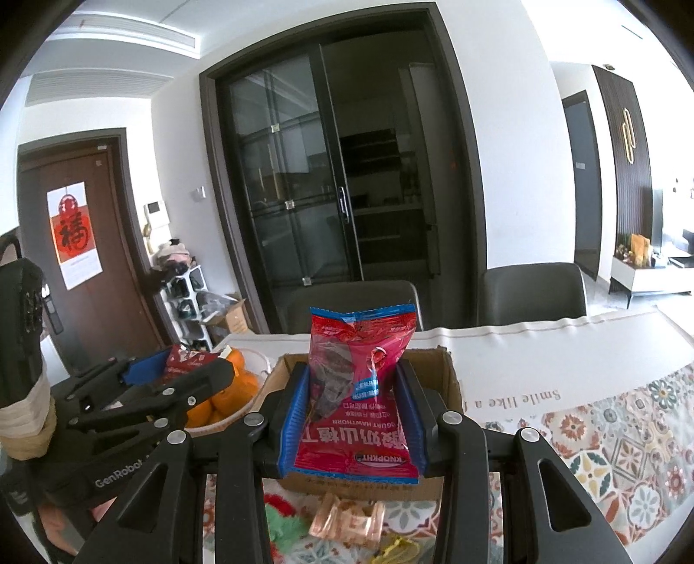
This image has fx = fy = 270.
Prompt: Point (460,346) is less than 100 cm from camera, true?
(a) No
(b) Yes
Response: b

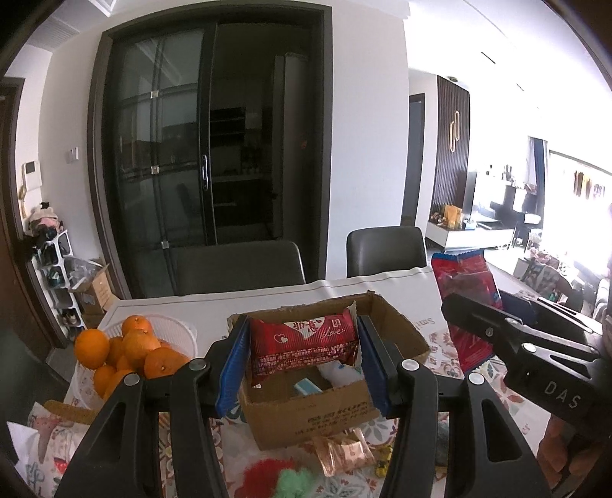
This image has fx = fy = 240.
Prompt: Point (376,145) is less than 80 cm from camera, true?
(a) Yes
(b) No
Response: b

